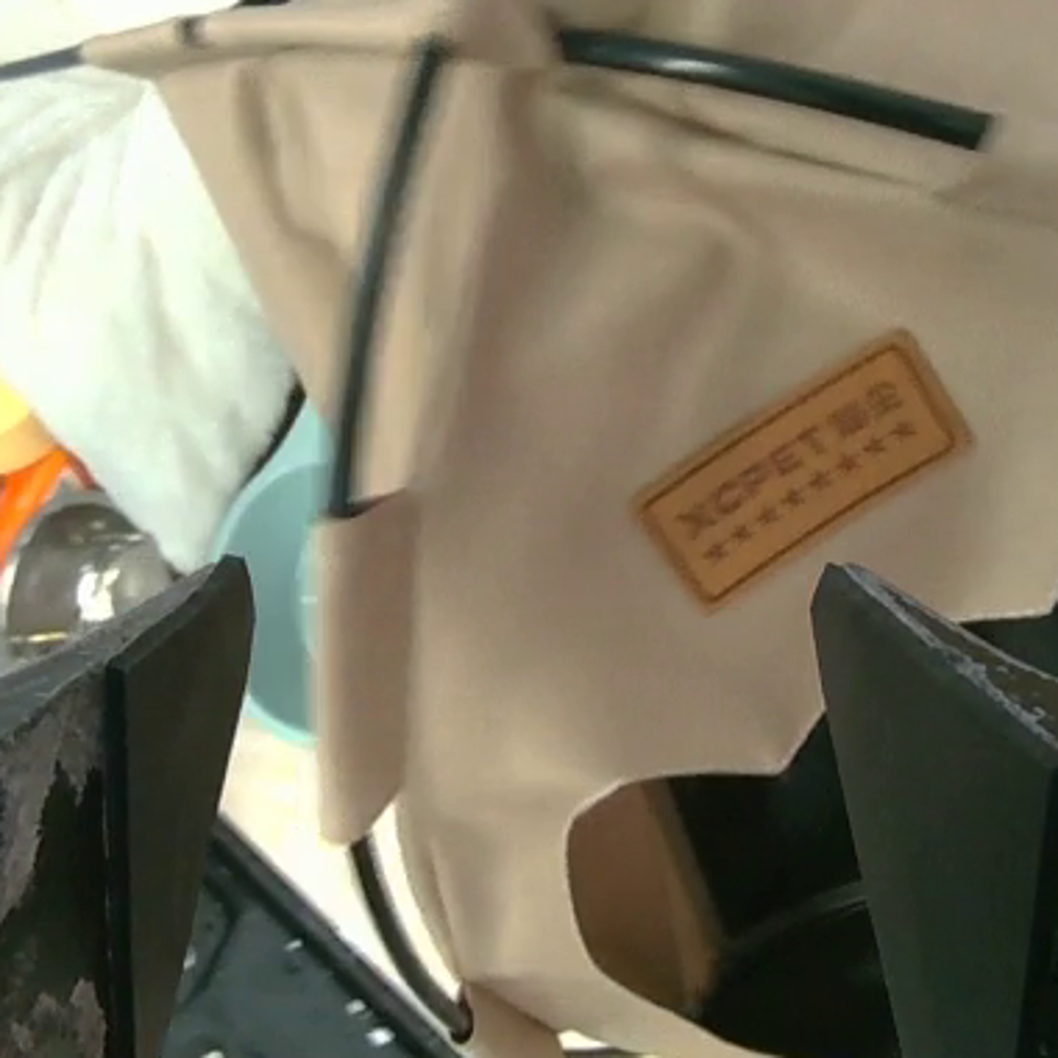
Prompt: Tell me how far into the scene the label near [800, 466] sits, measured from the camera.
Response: approximately 229 mm

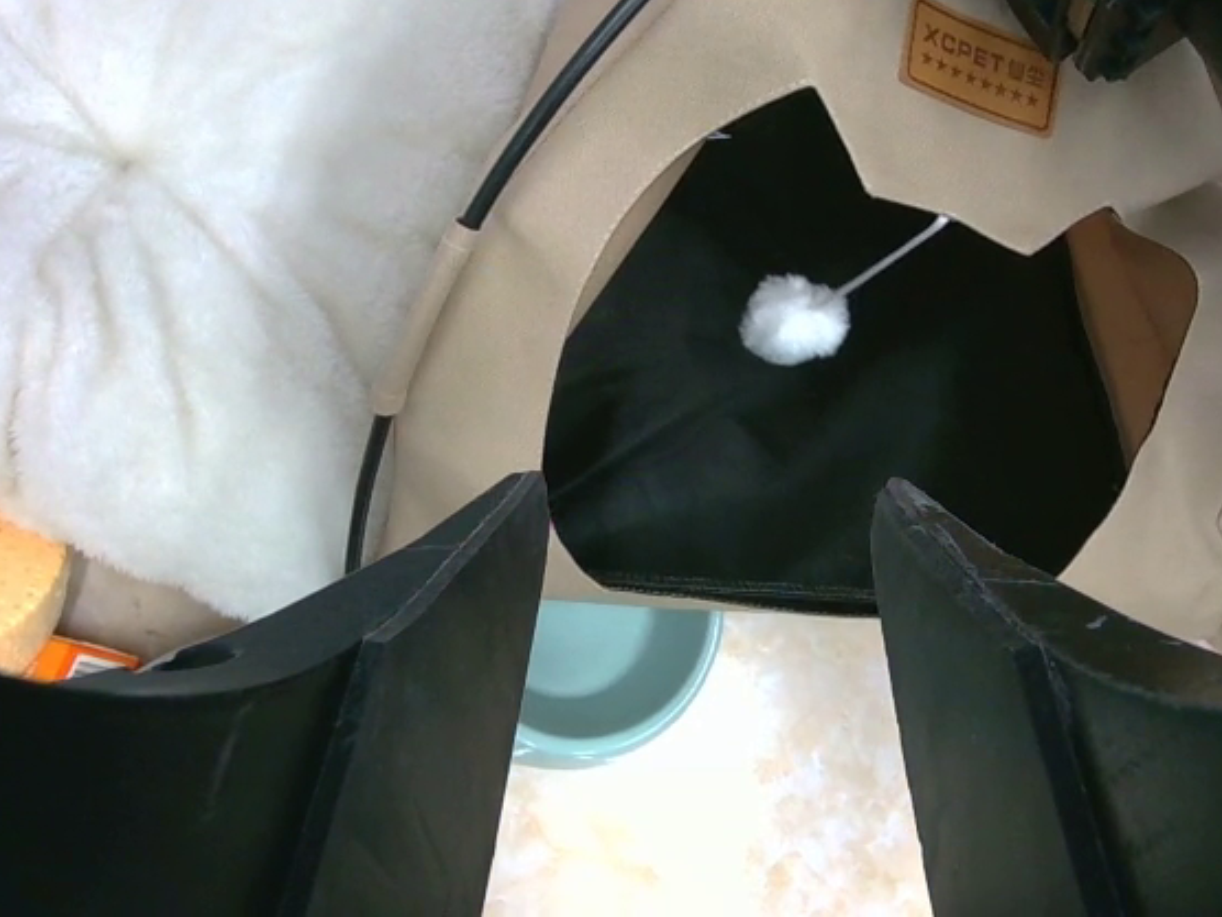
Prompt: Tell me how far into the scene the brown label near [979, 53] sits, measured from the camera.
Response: approximately 281 mm

